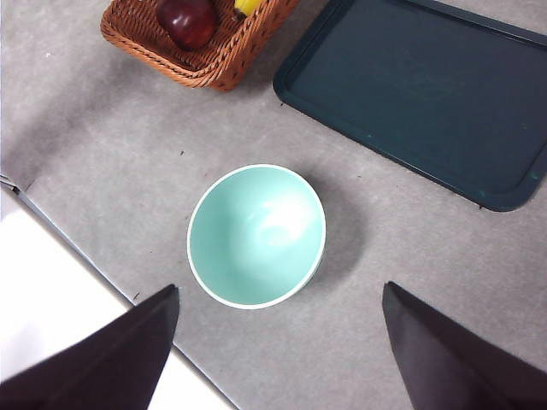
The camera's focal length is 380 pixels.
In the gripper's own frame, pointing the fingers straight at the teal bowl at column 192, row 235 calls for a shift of 0.078 meters to the left and 0.077 meters down.
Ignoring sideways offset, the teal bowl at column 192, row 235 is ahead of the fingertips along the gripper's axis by 0.204 meters.
